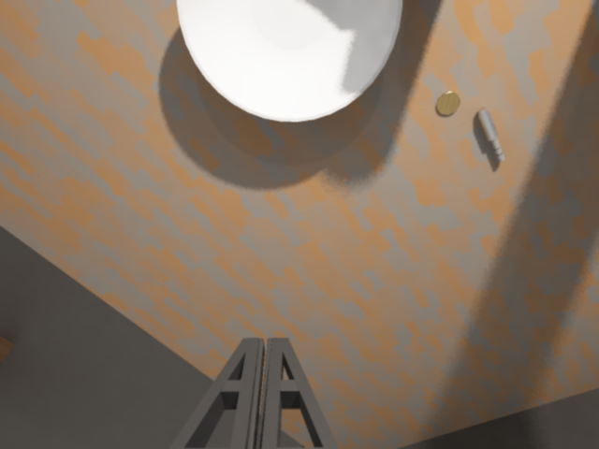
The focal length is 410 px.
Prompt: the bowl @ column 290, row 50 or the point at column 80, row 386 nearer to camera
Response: the bowl @ column 290, row 50

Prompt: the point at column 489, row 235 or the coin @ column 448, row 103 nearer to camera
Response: the coin @ column 448, row 103

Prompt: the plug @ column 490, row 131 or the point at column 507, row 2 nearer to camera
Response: the point at column 507, row 2

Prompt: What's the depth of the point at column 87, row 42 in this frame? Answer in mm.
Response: ~362 mm

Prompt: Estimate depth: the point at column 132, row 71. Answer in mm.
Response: ~377 mm

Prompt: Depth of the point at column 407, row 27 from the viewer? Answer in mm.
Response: ~353 mm

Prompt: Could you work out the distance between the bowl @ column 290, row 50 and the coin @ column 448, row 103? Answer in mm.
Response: ~156 mm

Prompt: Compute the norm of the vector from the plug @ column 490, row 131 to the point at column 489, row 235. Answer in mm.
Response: ~140 mm

